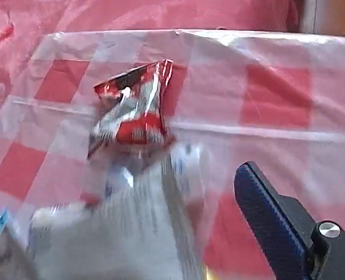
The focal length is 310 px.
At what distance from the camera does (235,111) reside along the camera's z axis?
0.246m

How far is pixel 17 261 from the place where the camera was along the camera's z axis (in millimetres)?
173

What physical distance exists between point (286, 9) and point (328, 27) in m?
0.373

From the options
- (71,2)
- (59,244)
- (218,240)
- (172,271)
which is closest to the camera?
(172,271)

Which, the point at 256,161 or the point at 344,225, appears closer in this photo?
the point at 344,225

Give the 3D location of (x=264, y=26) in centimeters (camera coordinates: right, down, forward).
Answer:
(16.6, -18.8, 49.0)

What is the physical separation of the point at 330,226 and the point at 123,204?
0.398 ft

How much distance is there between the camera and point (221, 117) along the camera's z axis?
248mm

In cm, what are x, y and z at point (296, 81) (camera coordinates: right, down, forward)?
(10.5, -4.4, 23.9)

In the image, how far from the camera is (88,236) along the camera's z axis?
0.560ft

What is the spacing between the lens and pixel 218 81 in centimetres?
26.3

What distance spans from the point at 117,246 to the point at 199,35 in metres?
0.216

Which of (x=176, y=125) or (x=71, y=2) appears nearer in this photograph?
(x=176, y=125)

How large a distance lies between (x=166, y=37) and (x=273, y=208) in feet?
0.828

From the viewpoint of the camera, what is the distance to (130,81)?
0.923 ft

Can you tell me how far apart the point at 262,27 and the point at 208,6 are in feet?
0.341

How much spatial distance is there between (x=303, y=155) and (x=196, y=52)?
5.55 inches

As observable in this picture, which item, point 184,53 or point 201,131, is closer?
point 201,131

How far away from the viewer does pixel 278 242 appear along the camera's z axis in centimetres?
8.6

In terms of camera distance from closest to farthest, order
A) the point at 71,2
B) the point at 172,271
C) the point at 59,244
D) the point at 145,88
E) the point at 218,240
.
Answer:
the point at 172,271, the point at 59,244, the point at 218,240, the point at 145,88, the point at 71,2

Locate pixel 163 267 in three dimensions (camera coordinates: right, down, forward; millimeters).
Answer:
(-2, 66, 150)

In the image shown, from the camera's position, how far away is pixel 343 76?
0.226 m

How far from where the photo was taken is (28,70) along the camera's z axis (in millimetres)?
351
